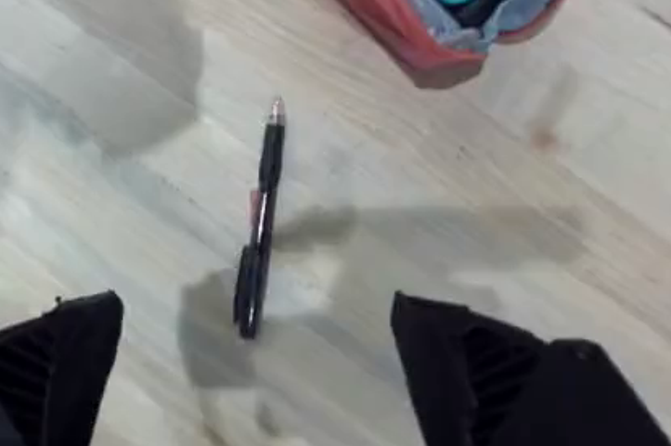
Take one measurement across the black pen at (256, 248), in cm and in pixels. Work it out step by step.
True span ≈ 14.6 cm
Edge pixels: (243, 338), (280, 97)
Span in the image = √((280 − 243)² + (338 − 97)²) = 244 px
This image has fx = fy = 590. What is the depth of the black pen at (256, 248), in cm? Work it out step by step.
Depth = focal length × true span / span in the image = 590 × 14.6 / 244 = 35.3 cm
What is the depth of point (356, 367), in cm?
35.7
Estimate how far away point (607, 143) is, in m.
0.328
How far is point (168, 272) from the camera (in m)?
0.370
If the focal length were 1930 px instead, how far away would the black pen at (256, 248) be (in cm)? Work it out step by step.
Depth = focal length × true span / span in the image = 1930 × 14.6 / 244 = 115.5 cm
